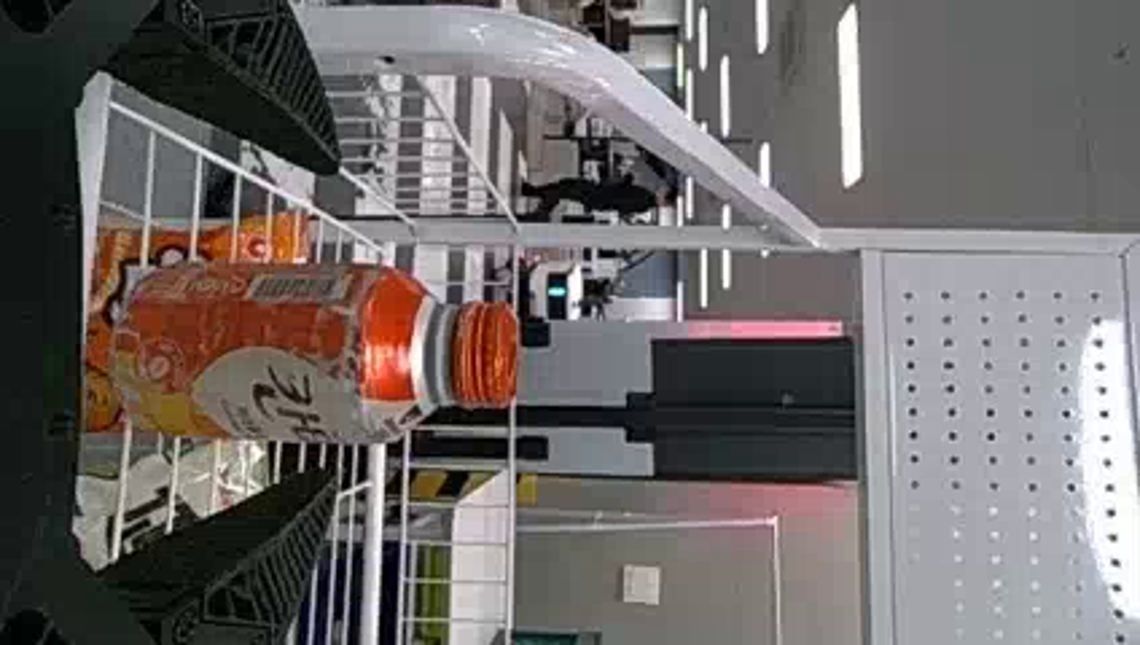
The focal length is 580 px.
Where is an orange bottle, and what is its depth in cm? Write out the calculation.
Location: (270, 350)
Edge pixels: (108, 348), (517, 358)
Apparent size = √((517 − 108)² + (358 − 348)²) = 409 px
True size ≈ 13.4 cm
Depth = focal length × true size / apparent size = 580 × 13.4 / 409 = 19.0 cm
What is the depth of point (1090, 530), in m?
0.379
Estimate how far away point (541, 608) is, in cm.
199.9
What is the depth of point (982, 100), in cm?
260.7
